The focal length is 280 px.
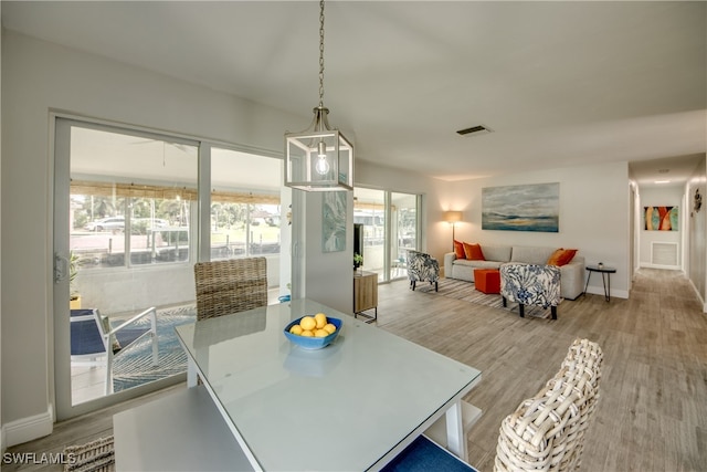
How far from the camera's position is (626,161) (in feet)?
16.1

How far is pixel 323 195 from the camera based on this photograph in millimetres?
3139

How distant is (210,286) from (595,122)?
4.29 meters

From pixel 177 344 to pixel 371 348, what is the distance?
2.01 meters

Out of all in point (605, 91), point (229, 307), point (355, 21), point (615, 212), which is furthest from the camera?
point (615, 212)

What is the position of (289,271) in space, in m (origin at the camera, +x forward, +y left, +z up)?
(3.19, 0.73, -0.40)

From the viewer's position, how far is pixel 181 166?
7.97ft

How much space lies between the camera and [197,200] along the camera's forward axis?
248 centimetres

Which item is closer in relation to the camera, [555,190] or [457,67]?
[457,67]

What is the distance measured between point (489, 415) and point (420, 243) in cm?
508

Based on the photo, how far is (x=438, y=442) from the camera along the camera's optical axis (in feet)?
3.54

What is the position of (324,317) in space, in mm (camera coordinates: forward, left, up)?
(1446, 152, -424)

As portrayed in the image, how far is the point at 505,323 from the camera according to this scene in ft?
12.4

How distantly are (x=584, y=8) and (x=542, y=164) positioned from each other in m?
4.56

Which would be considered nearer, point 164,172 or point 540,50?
point 540,50

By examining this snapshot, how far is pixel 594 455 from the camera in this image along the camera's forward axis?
1667 mm

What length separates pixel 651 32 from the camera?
5.65 feet

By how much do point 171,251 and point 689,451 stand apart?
387cm

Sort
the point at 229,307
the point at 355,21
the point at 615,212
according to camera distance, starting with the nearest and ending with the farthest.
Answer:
the point at 355,21, the point at 229,307, the point at 615,212

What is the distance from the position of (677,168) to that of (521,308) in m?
4.69

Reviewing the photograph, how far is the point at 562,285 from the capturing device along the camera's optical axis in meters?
4.86

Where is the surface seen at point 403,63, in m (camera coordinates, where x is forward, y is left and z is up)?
(2.09, -0.38, 1.29)
